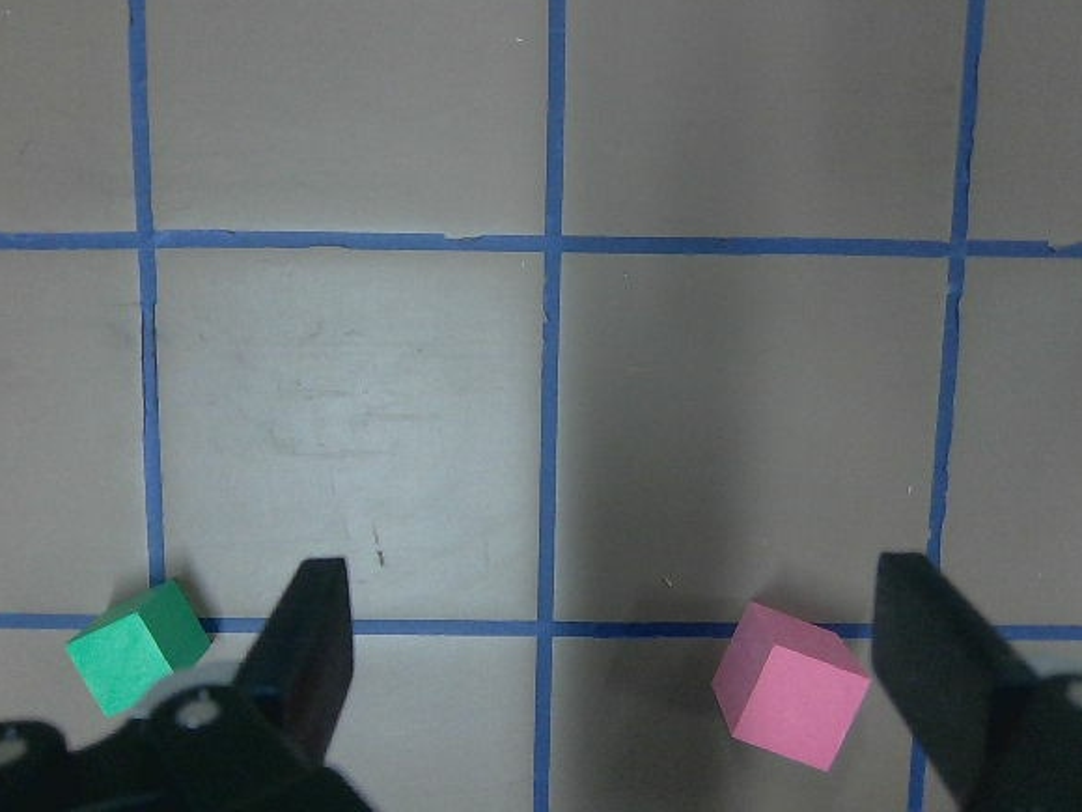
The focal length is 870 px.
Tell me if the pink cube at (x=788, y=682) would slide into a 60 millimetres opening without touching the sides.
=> no
